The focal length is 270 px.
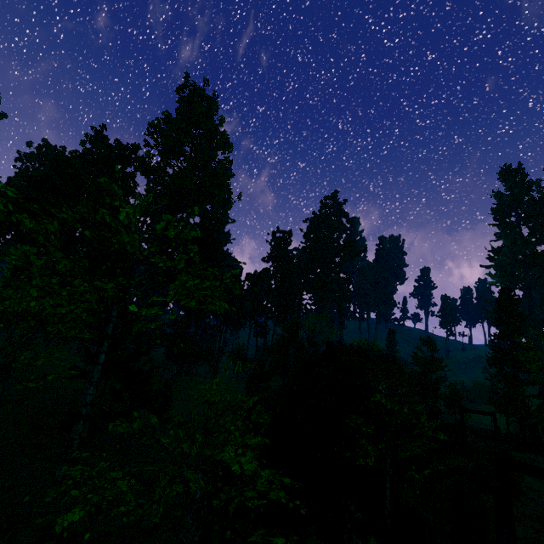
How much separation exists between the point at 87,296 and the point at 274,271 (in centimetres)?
5812

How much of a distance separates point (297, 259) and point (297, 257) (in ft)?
18.1

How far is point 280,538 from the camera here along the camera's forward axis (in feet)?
15.3

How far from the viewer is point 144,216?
66.6 metres

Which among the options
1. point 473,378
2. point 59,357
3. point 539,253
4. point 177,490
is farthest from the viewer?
point 473,378

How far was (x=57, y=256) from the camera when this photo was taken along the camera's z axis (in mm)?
11617

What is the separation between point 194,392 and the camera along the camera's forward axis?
3666 centimetres

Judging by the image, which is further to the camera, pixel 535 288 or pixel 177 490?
pixel 535 288

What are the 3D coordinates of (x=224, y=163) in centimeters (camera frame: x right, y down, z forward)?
(-923, -2120, 5322)

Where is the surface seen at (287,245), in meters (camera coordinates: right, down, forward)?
(4.08, -6.95, 70.56)

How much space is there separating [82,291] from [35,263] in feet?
13.1

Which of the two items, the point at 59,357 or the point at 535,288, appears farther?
the point at 535,288

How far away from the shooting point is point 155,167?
4403 cm

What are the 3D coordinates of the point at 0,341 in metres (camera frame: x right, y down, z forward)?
(-35.19, 8.98, 35.25)

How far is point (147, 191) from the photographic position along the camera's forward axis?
136ft

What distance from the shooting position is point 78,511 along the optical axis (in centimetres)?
432

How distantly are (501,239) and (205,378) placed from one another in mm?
87607

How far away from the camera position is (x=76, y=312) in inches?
866

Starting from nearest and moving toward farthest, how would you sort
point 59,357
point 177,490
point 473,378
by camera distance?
point 177,490, point 59,357, point 473,378

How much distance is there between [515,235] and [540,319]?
22.5 metres

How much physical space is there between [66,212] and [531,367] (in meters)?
47.4

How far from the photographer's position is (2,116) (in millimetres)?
37719
